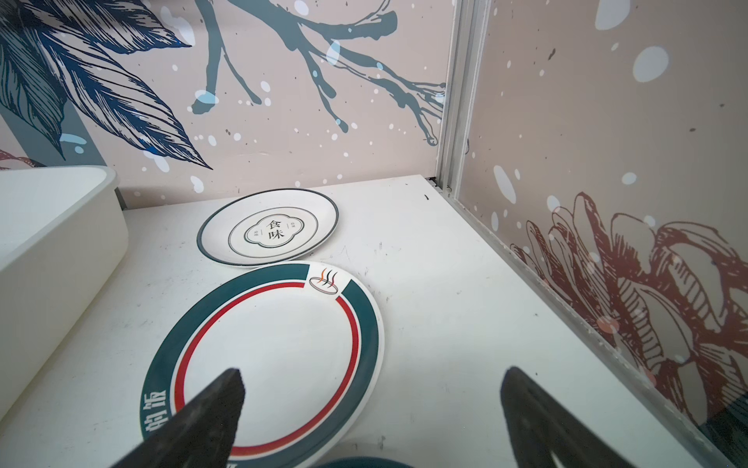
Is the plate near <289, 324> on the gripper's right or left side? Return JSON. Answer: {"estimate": "left"}
